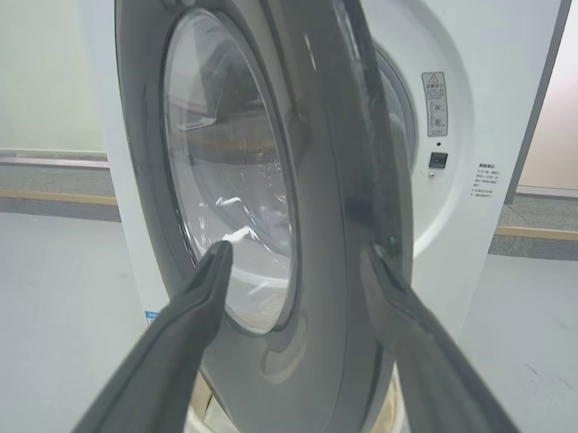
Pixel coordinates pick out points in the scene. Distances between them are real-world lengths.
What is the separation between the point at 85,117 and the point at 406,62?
5.229 ft

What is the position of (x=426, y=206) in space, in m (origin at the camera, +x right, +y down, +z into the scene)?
(0.207, -0.014, 0.470)

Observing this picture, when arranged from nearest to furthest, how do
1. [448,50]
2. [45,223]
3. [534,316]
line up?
[448,50]
[534,316]
[45,223]

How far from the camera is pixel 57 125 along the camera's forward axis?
156.2cm

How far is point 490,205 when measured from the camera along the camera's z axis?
43.5 cm

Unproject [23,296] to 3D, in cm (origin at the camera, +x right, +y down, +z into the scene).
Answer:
(-76.7, 23.1, 94.1)

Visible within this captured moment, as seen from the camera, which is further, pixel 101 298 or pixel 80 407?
pixel 101 298

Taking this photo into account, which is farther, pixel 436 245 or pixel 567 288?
pixel 567 288

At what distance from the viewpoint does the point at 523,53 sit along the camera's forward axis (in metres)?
0.356

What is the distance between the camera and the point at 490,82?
0.375 metres

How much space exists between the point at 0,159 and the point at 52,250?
2.817 feet

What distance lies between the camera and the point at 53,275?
3.411 ft

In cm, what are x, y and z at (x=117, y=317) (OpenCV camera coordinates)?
(-45.0, 26.8, 86.0)

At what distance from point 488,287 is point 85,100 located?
1.807 meters

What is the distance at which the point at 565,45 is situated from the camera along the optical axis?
3.617 feet

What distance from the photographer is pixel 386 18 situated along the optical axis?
1.258ft

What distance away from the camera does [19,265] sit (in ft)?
3.599

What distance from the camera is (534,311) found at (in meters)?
0.864

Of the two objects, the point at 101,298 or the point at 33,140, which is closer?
the point at 101,298

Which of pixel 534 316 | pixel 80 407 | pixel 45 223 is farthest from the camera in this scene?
pixel 45 223

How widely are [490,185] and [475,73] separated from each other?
150mm

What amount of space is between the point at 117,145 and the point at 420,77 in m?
0.441

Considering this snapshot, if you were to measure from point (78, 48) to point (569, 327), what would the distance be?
2.036 meters
